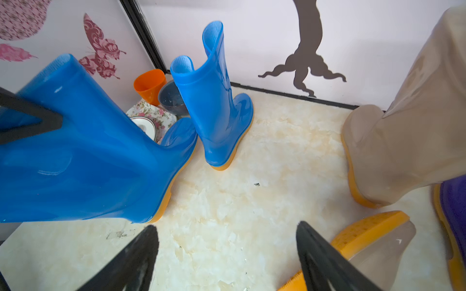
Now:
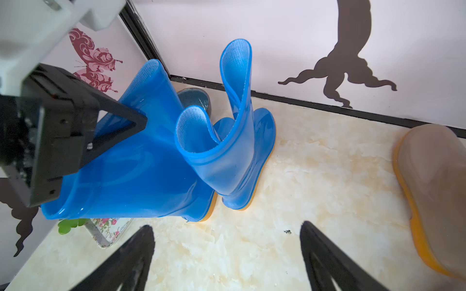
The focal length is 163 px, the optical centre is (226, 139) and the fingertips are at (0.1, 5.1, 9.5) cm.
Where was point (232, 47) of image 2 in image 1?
[211, 26]
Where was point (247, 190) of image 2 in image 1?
[225, 149]
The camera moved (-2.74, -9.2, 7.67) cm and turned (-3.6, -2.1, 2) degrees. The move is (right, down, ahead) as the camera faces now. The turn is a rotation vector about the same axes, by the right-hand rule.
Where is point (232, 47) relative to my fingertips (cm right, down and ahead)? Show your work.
Match in image 1: (211, 26)
Lens distortion: small, but non-square pixels can throw off triangulation
Depth ~ 16.6 cm
Right of the camera ~ 0.6 cm
Down from the camera ~ -8.8 cm
From the fingertips = (right, down, depth) - fingertips = (0.6, -8.8, 16.6) - (0.1, 5.1, 9.5) = (0.5, -13.9, 7.1) cm
If I closed now, would that point be between the fingertips? no
